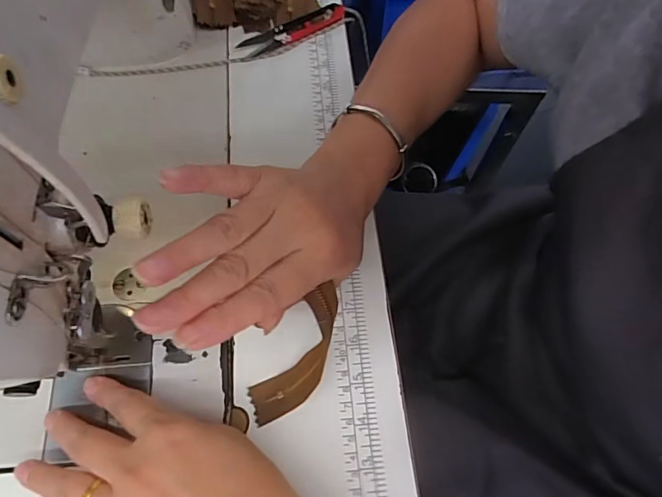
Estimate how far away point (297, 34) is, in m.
0.418
